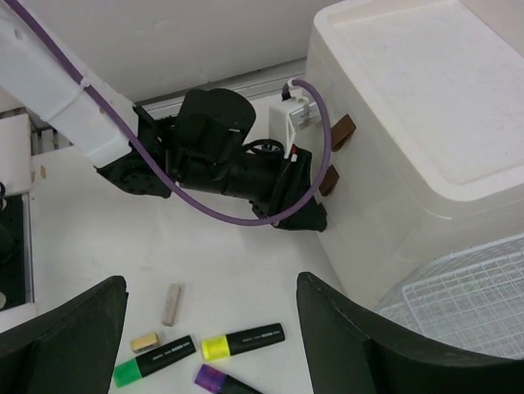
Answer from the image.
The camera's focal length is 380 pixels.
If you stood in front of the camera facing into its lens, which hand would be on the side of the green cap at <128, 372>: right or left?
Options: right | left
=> right
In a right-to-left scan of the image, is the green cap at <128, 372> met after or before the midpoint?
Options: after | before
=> after
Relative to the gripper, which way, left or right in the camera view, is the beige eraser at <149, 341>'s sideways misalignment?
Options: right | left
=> left
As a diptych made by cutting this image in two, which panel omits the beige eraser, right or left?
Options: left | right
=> right
